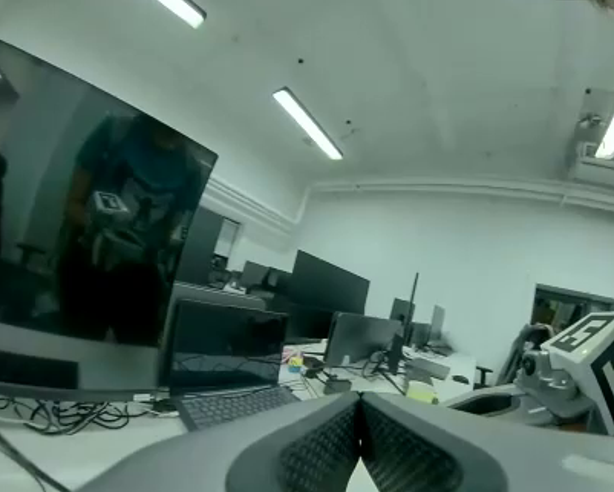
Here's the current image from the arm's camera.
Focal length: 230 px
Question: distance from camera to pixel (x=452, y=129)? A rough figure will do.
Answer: 242 centimeters

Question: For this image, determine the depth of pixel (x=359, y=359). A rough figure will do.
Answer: 103 centimeters

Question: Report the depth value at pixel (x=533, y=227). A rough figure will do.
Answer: 202 centimeters

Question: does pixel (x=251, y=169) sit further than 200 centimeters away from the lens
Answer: Yes

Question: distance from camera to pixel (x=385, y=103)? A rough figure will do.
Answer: 253 centimeters

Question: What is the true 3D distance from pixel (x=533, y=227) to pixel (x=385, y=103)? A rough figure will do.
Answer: 238 centimeters

